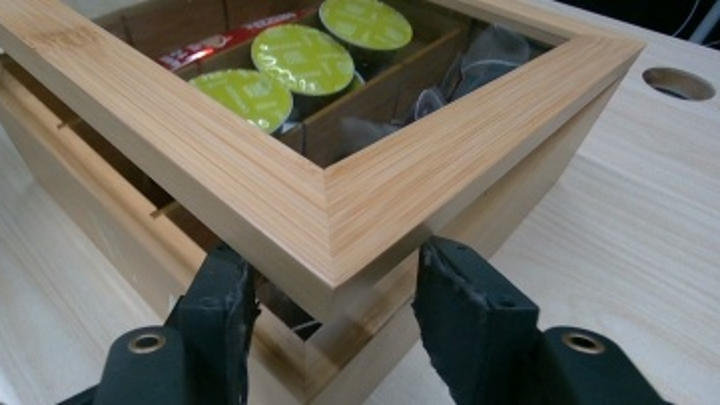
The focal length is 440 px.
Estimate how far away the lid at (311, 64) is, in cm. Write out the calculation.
Physical size ≈ 5.2 cm
Edges: (262, 32), (344, 85)
Apparent size = √((344 − 262)² + (85 − 32)²) = 98 px
Depth = focal length × physical size / apparent size = 440 × 5.2 / 98 = 23.3 cm
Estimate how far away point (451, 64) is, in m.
0.239
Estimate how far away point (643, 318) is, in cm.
20.7
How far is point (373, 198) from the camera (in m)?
0.088
